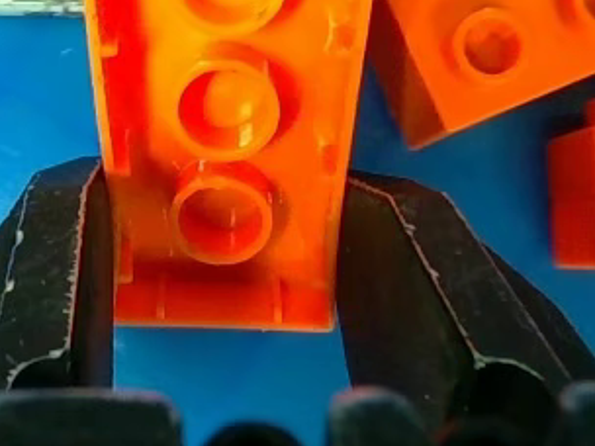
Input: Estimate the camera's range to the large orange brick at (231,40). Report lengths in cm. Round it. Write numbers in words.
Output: nine centimetres
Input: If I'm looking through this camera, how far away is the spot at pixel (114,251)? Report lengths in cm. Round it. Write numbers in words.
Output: eleven centimetres
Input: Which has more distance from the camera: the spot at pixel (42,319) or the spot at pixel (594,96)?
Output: the spot at pixel (594,96)
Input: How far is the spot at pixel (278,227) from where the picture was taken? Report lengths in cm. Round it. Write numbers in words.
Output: ten centimetres
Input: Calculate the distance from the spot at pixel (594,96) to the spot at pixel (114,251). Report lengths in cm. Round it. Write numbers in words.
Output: seven centimetres
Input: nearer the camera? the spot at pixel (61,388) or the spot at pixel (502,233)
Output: the spot at pixel (61,388)
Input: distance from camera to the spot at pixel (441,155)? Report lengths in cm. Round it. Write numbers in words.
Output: eleven centimetres
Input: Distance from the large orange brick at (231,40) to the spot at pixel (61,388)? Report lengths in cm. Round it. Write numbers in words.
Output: five centimetres
